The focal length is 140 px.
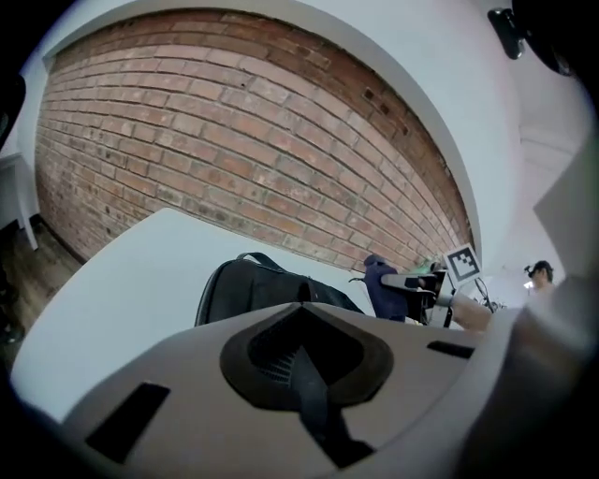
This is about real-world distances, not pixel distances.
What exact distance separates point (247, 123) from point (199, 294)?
45.5 cm

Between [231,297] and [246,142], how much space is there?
0.408 m

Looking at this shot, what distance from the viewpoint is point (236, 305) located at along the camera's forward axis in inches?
5.21

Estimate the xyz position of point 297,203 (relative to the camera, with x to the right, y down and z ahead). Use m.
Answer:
(-0.006, -0.112, 0.462)

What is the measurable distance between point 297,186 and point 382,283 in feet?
1.182

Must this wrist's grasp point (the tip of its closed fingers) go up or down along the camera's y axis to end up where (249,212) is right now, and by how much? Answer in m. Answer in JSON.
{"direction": "up", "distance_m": 0.134}

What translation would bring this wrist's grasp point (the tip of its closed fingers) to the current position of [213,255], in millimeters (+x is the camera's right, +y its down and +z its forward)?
(-239, -2, 239)

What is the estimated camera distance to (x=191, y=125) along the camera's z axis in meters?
0.291

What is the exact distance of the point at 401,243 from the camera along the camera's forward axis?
64.2 centimetres

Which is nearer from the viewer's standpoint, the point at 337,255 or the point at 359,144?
the point at 359,144

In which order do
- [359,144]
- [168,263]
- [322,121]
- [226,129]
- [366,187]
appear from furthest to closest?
[366,187], [359,144], [322,121], [226,129], [168,263]

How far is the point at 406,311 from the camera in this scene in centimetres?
22.4

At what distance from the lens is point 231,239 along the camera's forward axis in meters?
0.441

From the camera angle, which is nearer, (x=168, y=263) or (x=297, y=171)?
(x=168, y=263)

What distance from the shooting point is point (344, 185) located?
458mm

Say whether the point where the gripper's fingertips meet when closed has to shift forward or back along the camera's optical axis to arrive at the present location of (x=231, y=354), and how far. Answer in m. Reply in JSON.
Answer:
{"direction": "back", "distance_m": 0.063}

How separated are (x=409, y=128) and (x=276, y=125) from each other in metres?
0.499

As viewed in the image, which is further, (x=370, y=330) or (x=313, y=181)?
(x=313, y=181)

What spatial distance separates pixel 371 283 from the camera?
0.282 m

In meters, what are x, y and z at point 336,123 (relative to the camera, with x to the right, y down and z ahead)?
(0.116, -0.349, 0.359)

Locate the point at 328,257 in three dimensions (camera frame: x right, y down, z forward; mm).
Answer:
(125, 89, 594)

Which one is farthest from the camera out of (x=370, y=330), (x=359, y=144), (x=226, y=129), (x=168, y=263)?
(x=359, y=144)

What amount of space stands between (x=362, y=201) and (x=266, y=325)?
0.529 m

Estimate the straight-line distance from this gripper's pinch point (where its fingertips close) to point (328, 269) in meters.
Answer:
0.495

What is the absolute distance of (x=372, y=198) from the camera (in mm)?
498

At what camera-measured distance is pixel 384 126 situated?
1.221ft

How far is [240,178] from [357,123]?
41.2 cm
